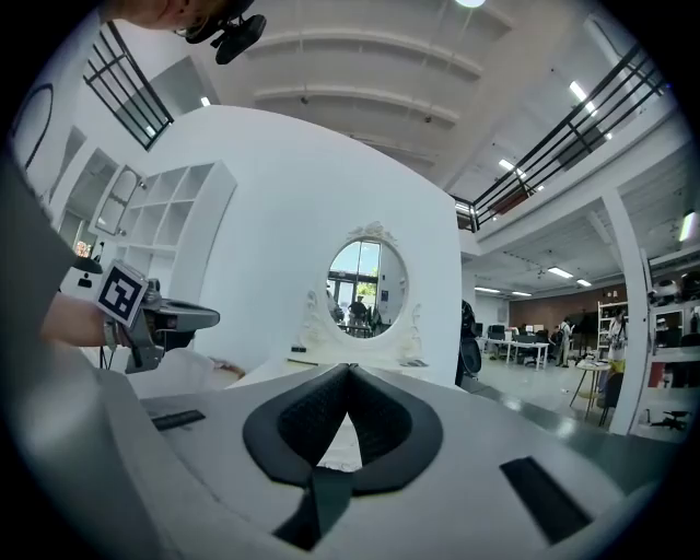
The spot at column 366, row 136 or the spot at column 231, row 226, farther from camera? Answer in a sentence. The spot at column 366, row 136, it's more distant.
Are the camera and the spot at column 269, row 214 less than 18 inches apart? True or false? false
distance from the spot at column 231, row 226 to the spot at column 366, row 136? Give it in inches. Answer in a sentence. That's roughly 186.3 inches.
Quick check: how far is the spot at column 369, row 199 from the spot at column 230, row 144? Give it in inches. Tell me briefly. 56.3 inches or so.
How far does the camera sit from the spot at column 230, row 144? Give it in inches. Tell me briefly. Somewhere near 42.1 inches.
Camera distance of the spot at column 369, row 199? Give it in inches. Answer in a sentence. I'd say 40.7 inches.
